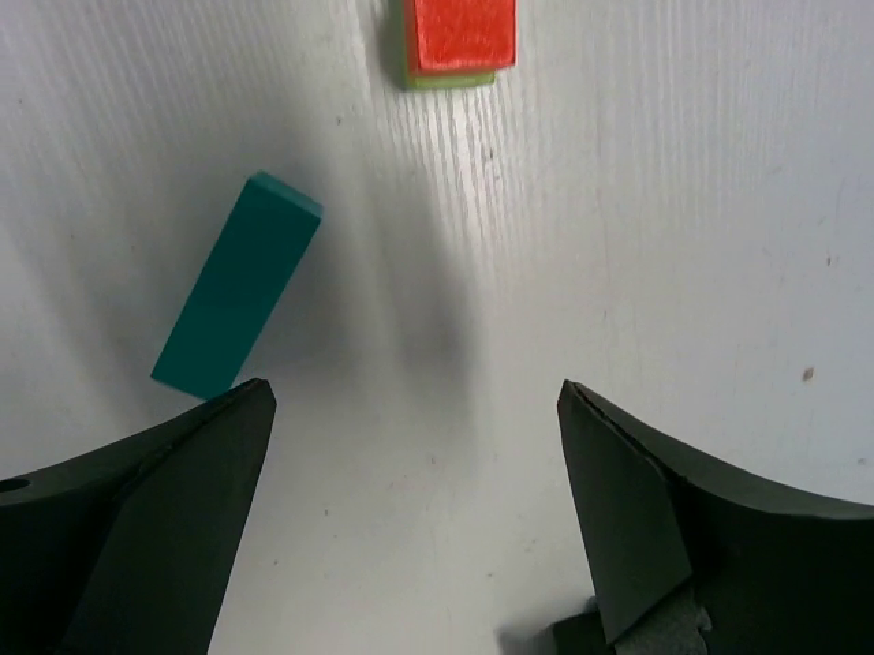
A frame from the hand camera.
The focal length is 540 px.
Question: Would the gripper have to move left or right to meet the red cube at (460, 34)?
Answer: right

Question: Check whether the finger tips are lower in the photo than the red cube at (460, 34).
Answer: yes

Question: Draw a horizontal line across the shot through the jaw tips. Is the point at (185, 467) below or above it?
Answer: below

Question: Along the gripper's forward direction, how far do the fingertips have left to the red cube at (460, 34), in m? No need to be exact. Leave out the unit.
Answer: 0.06

